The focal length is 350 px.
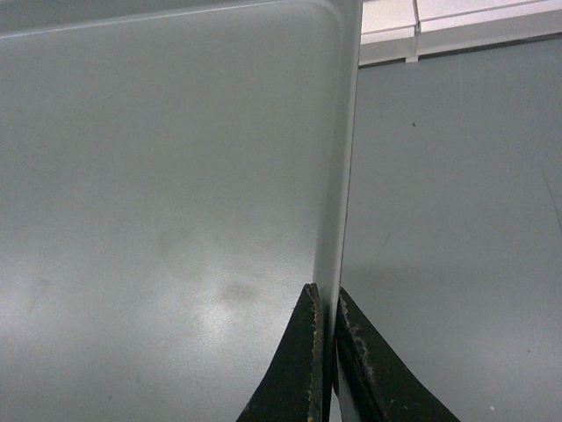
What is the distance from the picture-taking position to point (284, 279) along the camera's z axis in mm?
111

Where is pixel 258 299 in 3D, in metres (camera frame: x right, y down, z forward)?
(-0.009, 0.025, 0.109)

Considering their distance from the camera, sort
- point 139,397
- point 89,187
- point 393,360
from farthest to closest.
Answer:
point 89,187 > point 139,397 > point 393,360

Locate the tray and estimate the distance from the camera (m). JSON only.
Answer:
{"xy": [159, 176], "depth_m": 0.136}

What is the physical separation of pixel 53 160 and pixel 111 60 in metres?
0.059

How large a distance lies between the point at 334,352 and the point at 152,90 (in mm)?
136

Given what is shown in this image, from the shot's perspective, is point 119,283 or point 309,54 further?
point 309,54

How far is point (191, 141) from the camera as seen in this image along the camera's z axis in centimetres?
14.1

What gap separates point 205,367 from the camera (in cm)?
10.5

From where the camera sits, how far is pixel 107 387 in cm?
11.0

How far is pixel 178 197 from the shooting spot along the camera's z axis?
0.130 m

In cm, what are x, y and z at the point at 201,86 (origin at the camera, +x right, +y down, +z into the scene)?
(-3.8, -5.7, 15.3)

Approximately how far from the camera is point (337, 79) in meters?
0.140

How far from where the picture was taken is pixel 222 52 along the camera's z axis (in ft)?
0.521

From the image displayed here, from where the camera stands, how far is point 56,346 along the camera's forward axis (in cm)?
11.9

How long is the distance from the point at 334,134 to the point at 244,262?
0.057 meters

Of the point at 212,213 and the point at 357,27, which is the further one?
the point at 357,27

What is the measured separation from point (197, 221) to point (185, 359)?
0.046m
